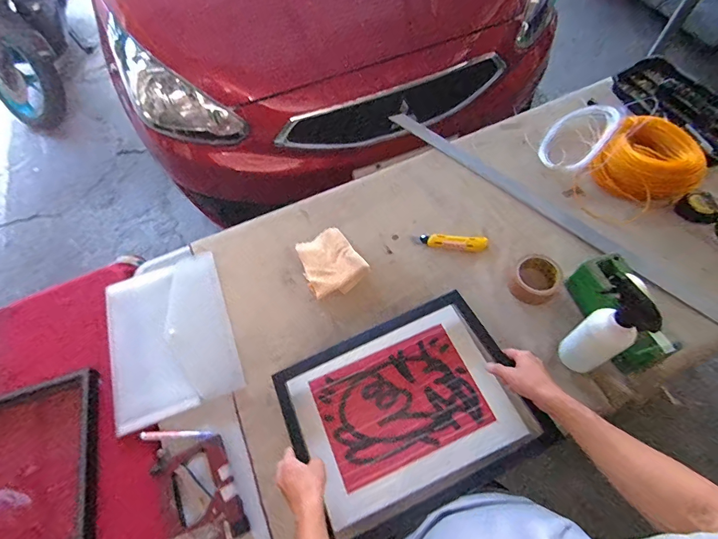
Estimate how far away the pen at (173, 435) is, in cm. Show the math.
Opposite edges: (139, 436), (217, 435)
Physical span across the line of sight ~ 14.3 cm
Span in pixels = sqrt((217 - 139)**2 + (436 - 435)**2) = 78 px
Focal length ~ 380 px
Distance from the camera = focal length * physical span / span in pixels = 380 * 14.3 / 78 = 69.7 cm
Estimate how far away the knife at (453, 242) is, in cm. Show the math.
Opposite edges: (417, 240), (488, 245)
Physical span across the line of sight ~ 16.1 cm
Span in pixels = sqrt((488 - 417)**2 + (245 - 240)**2) = 71 px
Distance from the camera = focal length * physical span / span in pixels = 380 * 16.1 / 71 = 86.2 cm
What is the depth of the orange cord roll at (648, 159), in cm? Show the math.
Opposite edges: (588, 165), (707, 165)
Physical span across the line of sight ~ 27.0 cm
Span in pixels = 707 - 588 = 119 px
Distance from the camera = focal length * physical span / span in pixels = 380 * 27.0 / 119 = 86.2 cm
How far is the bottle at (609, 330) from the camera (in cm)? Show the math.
Opposite edges: (557, 354), (651, 298)
Physical span across the line of sight ~ 17.6 cm
Span in pixels = sqrt((651 - 557)**2 + (354 - 298)**2) = 109 px
Distance from the camera = focal length * physical span / span in pixels = 380 * 17.6 / 109 = 61.4 cm
